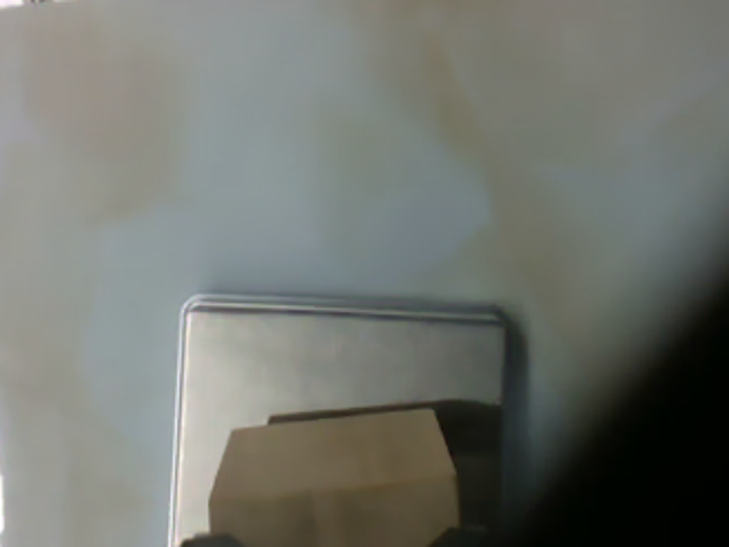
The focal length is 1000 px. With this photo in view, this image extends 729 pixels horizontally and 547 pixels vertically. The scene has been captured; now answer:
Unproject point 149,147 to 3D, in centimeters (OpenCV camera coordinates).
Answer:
(-7.2, -4.2, 33.5)

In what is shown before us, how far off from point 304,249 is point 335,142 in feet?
0.122

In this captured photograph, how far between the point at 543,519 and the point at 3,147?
218 millimetres

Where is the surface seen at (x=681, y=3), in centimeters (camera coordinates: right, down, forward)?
(10.4, -8.9, 33.1)

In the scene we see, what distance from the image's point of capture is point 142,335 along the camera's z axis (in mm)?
333

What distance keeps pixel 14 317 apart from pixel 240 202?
85mm

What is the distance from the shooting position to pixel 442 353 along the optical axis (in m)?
0.321

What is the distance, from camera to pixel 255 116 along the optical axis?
1.097ft

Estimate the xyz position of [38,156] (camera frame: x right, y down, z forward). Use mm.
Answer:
(-110, -40, 336)

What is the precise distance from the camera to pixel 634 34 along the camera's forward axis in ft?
1.087

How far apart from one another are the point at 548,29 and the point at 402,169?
0.219 feet

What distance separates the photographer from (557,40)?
1.090 ft

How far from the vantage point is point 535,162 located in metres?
0.331

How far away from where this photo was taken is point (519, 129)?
332mm

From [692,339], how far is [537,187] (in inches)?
2.78

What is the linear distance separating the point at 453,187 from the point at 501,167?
17mm

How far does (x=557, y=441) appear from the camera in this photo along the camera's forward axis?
32.8 cm

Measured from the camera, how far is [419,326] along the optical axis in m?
0.322
